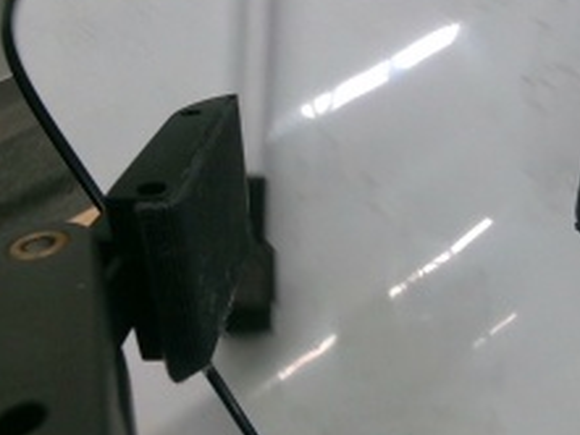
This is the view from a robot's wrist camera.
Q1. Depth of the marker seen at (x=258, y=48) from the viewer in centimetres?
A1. 18.2 cm.

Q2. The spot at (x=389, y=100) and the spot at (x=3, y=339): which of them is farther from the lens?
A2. The spot at (x=389, y=100).

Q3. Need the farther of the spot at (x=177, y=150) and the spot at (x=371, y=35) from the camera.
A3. The spot at (x=371, y=35).

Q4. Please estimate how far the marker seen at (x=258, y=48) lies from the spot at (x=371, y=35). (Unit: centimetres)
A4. 3.9 cm.

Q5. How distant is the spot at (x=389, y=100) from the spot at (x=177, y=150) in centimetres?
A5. 11.4 cm.

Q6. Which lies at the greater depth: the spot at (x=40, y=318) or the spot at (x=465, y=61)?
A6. The spot at (x=465, y=61).

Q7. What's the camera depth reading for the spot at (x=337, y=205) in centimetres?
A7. 18.4 cm.

